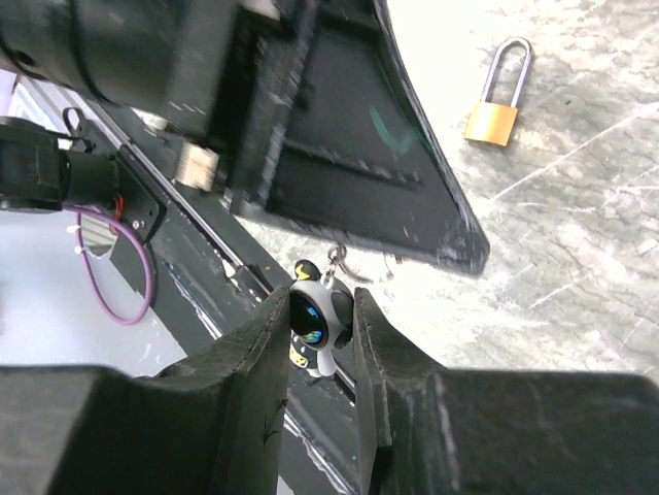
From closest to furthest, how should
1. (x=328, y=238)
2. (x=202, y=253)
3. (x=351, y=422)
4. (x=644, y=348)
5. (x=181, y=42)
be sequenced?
(x=181, y=42) → (x=328, y=238) → (x=644, y=348) → (x=351, y=422) → (x=202, y=253)

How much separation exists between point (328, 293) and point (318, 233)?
1.06 inches

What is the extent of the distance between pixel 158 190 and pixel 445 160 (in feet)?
1.36

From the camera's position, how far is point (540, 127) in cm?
27.1

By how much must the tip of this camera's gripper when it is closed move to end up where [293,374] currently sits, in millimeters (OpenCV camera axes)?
(-35, 102, 227)

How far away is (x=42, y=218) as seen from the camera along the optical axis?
593 mm

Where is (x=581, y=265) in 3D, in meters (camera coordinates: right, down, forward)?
(0.159, 0.013, 0.262)

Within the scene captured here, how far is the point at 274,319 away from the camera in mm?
109

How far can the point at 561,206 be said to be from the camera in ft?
0.88

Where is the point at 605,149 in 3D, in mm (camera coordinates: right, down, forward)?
(170, -61, 253)

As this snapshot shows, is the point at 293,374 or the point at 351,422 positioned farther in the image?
the point at 293,374

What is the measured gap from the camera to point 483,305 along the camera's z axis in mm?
293

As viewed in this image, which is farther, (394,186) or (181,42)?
(394,186)

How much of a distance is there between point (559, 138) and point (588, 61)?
5.0 centimetres

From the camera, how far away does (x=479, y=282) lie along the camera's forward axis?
294 mm

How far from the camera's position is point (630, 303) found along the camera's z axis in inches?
9.82

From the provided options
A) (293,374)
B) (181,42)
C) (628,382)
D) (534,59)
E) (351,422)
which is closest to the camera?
(628,382)

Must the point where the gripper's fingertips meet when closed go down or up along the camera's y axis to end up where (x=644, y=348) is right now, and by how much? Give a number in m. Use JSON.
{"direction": "down", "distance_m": 0.045}

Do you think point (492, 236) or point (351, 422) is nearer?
point (492, 236)

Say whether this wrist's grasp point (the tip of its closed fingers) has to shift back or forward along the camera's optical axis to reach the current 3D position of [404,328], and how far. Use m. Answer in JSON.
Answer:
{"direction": "forward", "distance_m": 0.175}

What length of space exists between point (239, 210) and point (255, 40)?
4.6 centimetres

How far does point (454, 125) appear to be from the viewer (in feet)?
0.98

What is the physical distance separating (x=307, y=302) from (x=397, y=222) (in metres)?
0.04

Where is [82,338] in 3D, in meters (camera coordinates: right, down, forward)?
(-0.348, 0.128, 0.550)

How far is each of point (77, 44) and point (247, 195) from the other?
0.06m

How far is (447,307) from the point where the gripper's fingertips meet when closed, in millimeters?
183

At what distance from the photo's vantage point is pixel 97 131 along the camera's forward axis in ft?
1.70
